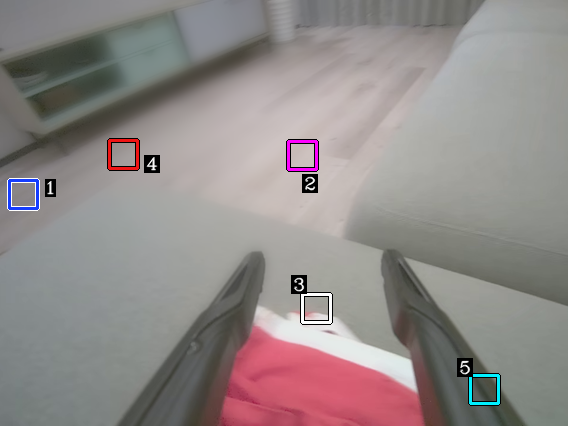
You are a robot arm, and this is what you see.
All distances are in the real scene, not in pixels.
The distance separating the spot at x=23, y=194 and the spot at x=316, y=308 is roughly 1.70 meters.
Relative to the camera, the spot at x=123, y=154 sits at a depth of 1.57 meters.
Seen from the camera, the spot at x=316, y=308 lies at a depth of 0.26 meters.
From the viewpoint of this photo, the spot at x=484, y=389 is 0.05 meters away.
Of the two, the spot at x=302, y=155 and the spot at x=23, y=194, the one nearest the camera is the spot at x=302, y=155.
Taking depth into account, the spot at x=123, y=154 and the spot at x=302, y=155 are 0.93 meters apart.
